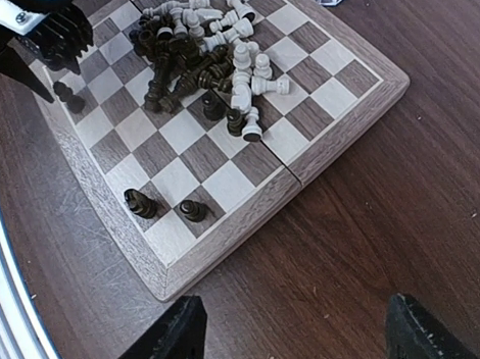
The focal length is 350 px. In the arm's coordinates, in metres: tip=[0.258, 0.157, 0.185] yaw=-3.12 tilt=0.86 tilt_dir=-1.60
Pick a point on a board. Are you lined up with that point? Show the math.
Board: at (179, 156)
Where the gripper would land if lowered vertically: (282, 296)
Error right in the image ≈ -0.084 m
Error up in the image ≈ 0.107 m
Image right, in the arm's axes = (cos(yaw), sin(yaw)) = (cos(-3.12), sin(-3.12)) = (-1.000, -0.022)
Image up, in the arm's axes = (-sin(yaw), cos(yaw)) = (0.022, -1.000)
Move = error right · image right + error up · image up = -0.084 · (-1.000, -0.022) + 0.107 · (0.022, -1.000) = (0.086, -0.105) m
Target = tip + move = (0.258, 0.157) + (0.086, -0.105) = (0.344, 0.052) m
Length of the move = √(0.086² + (-0.105)²) = 0.136 m
Lined up (within 0.02 m)? 0.136 ≥ 0.02, so no
